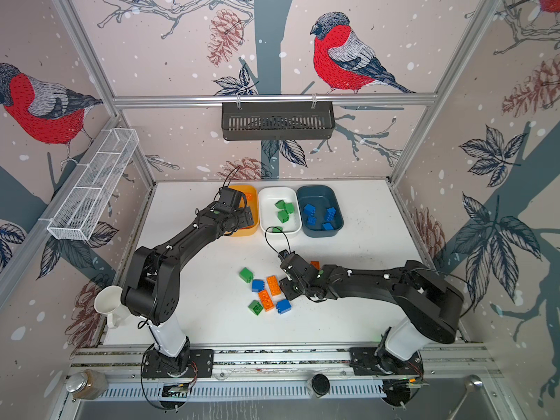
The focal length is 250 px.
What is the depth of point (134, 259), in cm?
48.4
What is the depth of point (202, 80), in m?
0.917
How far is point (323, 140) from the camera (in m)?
1.124
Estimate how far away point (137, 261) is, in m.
0.482
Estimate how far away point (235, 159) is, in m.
1.186
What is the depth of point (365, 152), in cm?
116.4
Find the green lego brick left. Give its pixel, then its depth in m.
(247, 275), 0.902 m
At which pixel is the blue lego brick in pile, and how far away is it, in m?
(256, 283), 0.895 m
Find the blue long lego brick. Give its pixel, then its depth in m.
(330, 212), 1.034 m
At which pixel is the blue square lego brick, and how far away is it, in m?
(309, 210), 1.087 m
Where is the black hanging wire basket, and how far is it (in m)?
(240, 124), 0.956 m
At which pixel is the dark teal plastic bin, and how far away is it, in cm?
(321, 216), 108.6 cm
